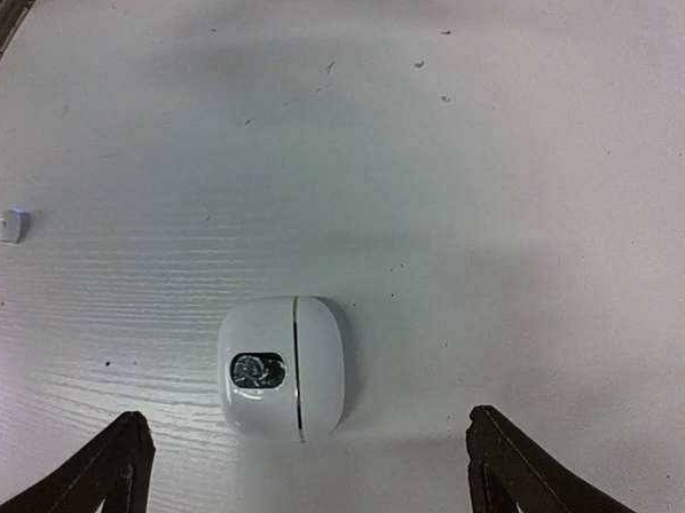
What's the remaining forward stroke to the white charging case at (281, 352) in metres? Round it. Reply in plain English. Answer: Depth-wise, along the approach, the white charging case lies in front of the fingers by 0.04m.
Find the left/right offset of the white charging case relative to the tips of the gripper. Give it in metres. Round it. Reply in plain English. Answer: The left-right offset of the white charging case with respect to the end effector is 0.01m to the left.
